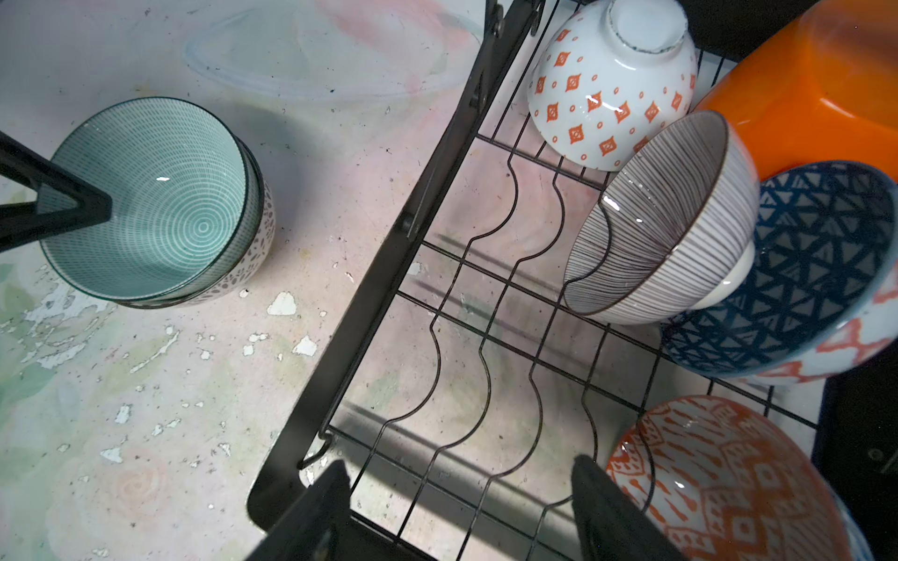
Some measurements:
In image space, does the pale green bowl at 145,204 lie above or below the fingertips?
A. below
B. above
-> B
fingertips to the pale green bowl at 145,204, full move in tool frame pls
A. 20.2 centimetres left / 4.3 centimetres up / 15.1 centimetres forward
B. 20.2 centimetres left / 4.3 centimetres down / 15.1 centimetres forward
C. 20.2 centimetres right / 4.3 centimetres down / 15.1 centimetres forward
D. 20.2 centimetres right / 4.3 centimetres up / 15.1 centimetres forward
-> A
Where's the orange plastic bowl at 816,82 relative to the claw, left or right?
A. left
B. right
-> B
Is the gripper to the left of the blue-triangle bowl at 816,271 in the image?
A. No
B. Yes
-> B
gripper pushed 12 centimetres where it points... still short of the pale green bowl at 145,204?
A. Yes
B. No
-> A
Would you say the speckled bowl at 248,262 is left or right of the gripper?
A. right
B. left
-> B
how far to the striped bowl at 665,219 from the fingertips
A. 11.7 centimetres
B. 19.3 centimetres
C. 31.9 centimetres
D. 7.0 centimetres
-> B
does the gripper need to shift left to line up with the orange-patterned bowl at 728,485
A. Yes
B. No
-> B
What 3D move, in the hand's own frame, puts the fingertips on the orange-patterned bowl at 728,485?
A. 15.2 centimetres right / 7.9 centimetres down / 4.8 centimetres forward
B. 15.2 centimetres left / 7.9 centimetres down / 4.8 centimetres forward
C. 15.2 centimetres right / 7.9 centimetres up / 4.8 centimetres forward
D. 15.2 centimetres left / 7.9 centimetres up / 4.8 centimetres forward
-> A
